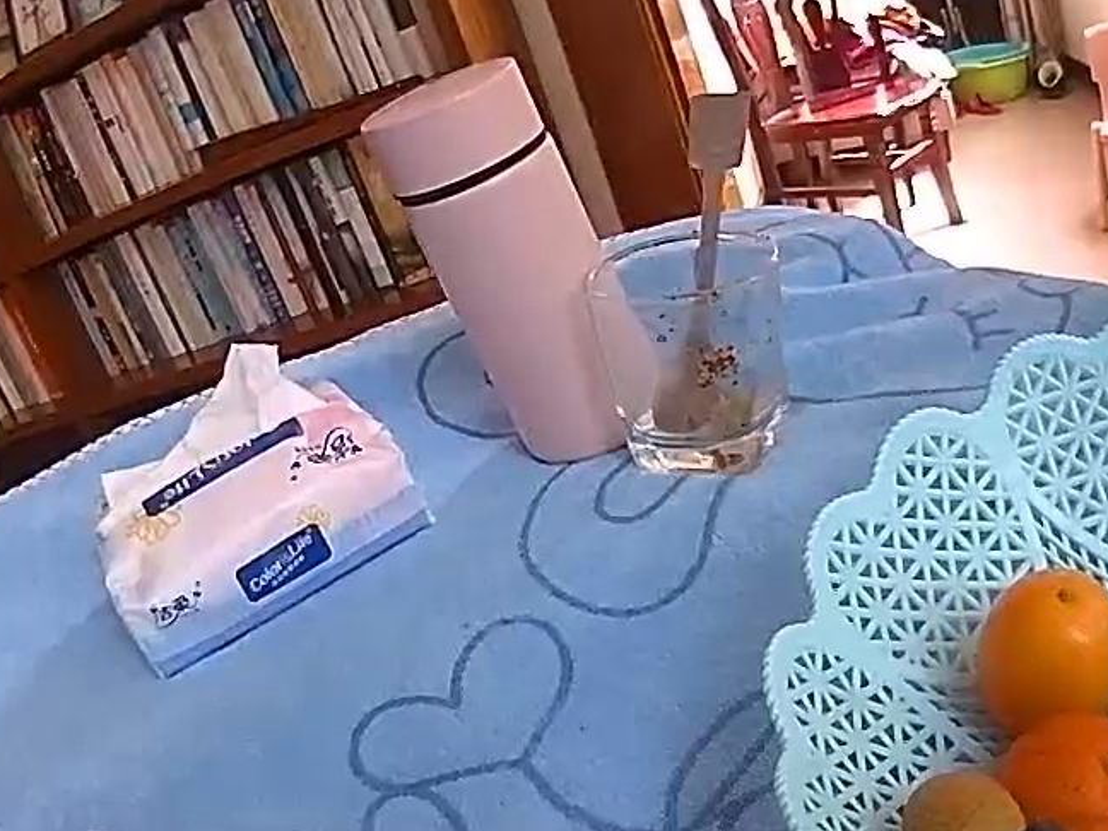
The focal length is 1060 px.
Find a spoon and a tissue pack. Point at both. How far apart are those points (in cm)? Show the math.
Spoon: at (701, 370), depth ≈ 36.6 cm
Tissue pack: at (257, 524), depth ≈ 38.5 cm
Difference across the image ≈ 17.3 cm
Depth difference = 38.5 - 36.6 = 1.9 cm
Total distance = √(difference across the image² + depth difference²) = √(17.3² + 1.9²) = 17.4 cm
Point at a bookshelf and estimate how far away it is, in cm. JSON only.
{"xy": [103, 233], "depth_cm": 138.8}
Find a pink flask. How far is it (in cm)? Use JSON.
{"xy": [496, 250], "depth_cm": 37.9}
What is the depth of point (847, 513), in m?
0.255
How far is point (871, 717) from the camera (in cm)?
23.4
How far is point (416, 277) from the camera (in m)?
1.369
